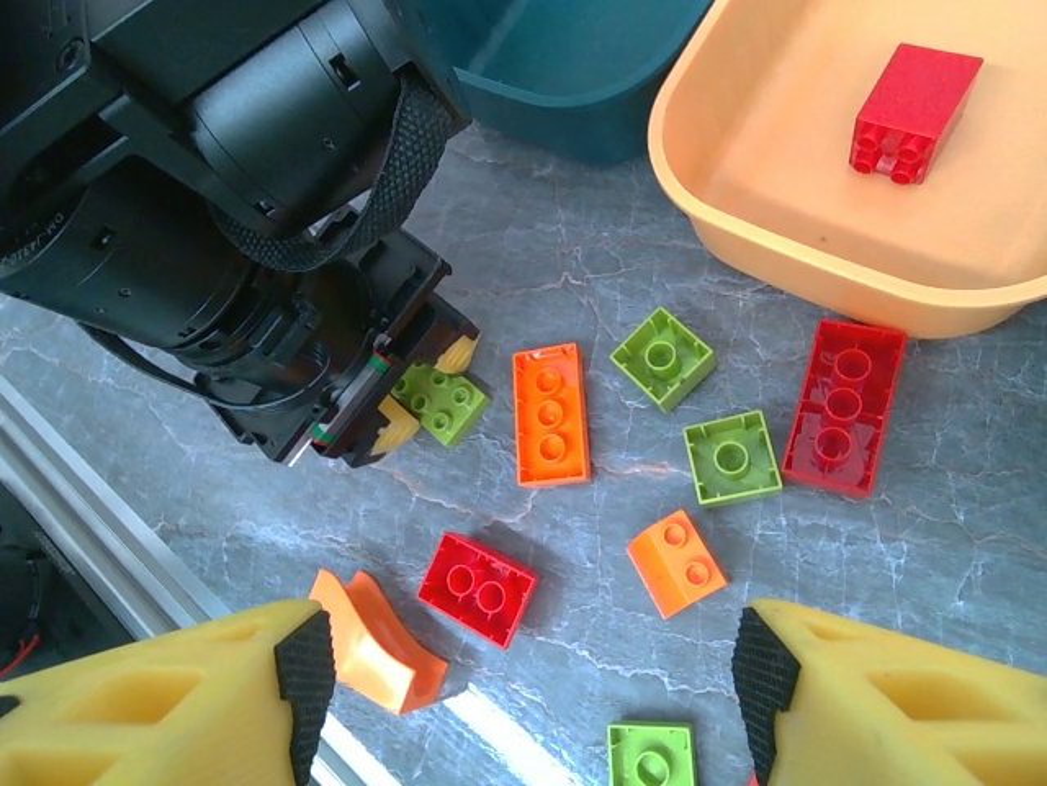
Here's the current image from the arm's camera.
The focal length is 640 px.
- open gripper how much for the green brick located at [663, 356]?
(1) 7.4 cm
(2) 3.4 cm
- (2) 3.4 cm
- Let me know the depth of the red two-stud brick located at [475, 582].
(1) 58.8 cm
(2) 12.7 cm
(3) 27.3 cm
- (3) 27.3 cm
